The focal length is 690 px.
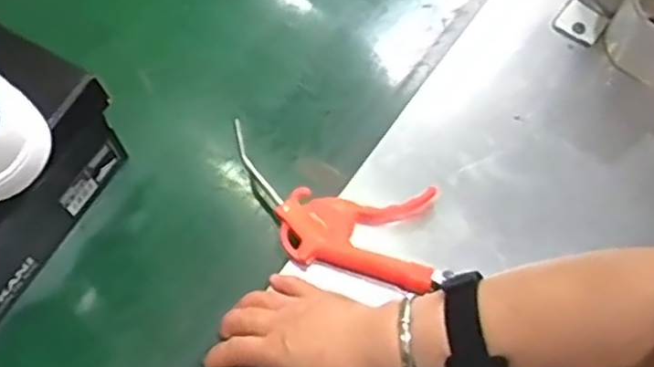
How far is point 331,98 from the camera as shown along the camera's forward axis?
630 millimetres

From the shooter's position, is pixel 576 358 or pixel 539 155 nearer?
pixel 576 358

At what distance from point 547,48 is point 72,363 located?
498 mm

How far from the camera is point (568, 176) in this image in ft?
1.944

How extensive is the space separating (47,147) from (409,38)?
1.182ft

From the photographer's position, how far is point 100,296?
57.1cm

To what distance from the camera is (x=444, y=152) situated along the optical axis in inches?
23.31

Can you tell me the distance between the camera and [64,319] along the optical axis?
1.847 feet

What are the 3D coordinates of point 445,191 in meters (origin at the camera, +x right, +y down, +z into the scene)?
(0.098, 0.006, 0.577)

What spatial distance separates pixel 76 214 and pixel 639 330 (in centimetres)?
43.9

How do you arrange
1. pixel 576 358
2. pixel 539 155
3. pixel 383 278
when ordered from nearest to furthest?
1. pixel 576 358
2. pixel 383 278
3. pixel 539 155

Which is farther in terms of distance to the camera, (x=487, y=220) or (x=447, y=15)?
(x=447, y=15)

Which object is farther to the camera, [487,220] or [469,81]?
[469,81]

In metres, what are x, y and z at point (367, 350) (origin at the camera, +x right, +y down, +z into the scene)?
(0.025, 0.104, 0.432)

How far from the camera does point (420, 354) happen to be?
16.60 inches

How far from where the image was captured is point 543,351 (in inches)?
15.19

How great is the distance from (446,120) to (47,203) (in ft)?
1.126

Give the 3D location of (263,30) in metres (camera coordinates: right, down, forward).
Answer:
(-0.064, -0.155, 0.691)

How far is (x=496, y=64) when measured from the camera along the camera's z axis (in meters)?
0.632

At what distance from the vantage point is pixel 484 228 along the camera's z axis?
0.565 metres

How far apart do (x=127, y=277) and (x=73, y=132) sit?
13.0 cm

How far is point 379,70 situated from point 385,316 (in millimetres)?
289

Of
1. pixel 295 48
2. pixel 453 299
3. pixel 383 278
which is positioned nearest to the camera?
pixel 453 299
